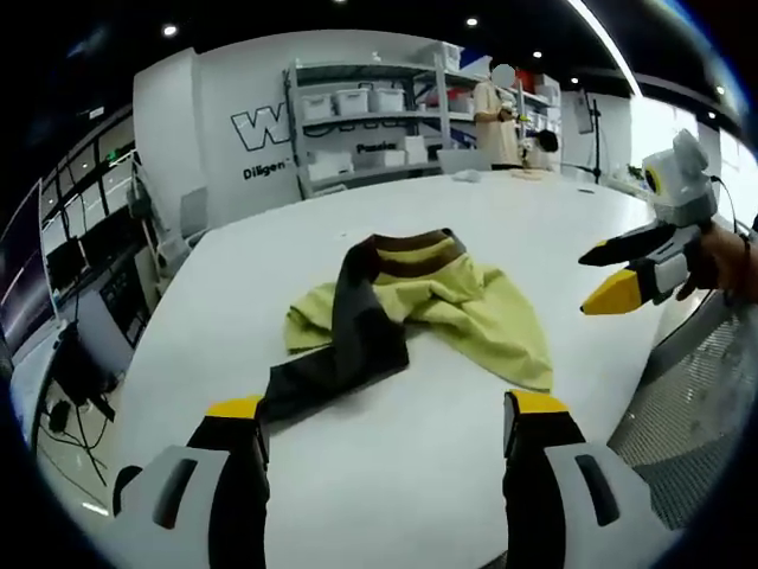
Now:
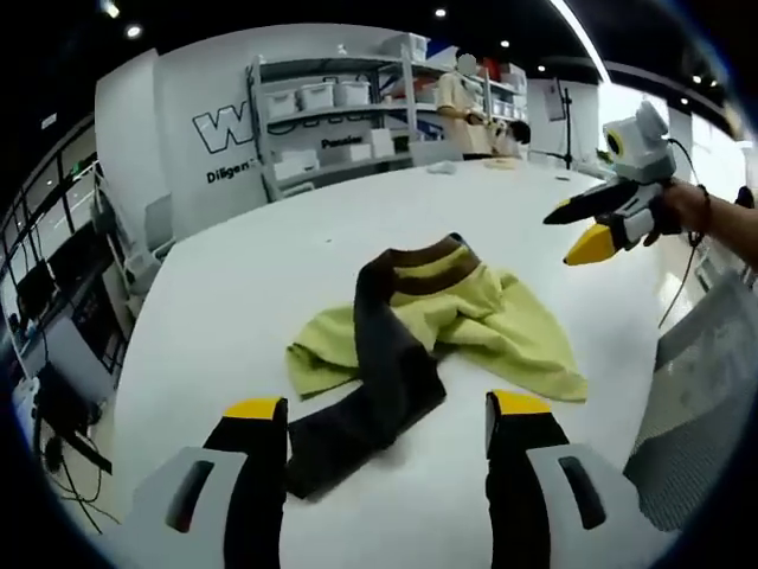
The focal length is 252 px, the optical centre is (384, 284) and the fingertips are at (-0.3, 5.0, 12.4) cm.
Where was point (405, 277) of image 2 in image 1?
[388, 260]
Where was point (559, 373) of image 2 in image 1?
[523, 359]
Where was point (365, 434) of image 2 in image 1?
[329, 382]
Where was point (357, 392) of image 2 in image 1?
[329, 347]
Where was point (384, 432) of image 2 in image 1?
[339, 380]
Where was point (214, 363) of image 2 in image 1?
[226, 326]
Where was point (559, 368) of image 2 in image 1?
[523, 353]
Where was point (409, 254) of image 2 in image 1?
[393, 240]
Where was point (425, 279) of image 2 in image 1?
[408, 263]
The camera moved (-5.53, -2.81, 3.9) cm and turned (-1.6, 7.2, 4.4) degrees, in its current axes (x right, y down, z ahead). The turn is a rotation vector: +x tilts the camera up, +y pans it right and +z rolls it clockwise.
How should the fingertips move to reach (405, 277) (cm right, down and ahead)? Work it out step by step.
Same point in image 1: (388, 260)
Lens distortion: small
Corrected for the turn = (388, 260) rotated by (1.6, -7.2, -4.4) degrees = (354, 254)
Shift in x = 354 - 405 = -51 px
Pixels from centre = 354 - 384 = -30 px
Depth = (focal length * move right - pixels from centre * move ahead) / shift = (252 * (-5.53) - (-30) * 3.9) / (-51) = (-1393.56 - (-117)) / (-51) = -1276.56 / (-51) = 25.0 cm
Right of the camera = (x - centre x) * depth / focal length = (405 - 384) * 25.0 / 252 = 2.1 cm
Down from the camera = (y - centre y) * depth / focal length = (277 - 284) * 25.0 / 252 = -0.7 cm
Offset = (right, down, depth) - fingertips = (2.1, -0.7, 25.0) - (-0.3, 5.0, 12.4) = (2.4, -5.7, 12.6) cm
Is that point where the fingertips would close? no
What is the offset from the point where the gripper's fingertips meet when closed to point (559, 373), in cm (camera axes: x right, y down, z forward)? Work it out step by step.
Same point in image 1: (523, 359)
Lens distortion: too large to triangulate
Depth ≈ 18.7 cm
Right of the camera ≈ 16.8 cm
Down from the camera ≈ 8.5 cm
Offset = (right, down, depth) - fingertips = (16.8, 8.5, 18.7) - (-0.3, 5.0, 12.4) = (17.1, 3.5, 6.3) cm
Is that point where the fingertips would close? no
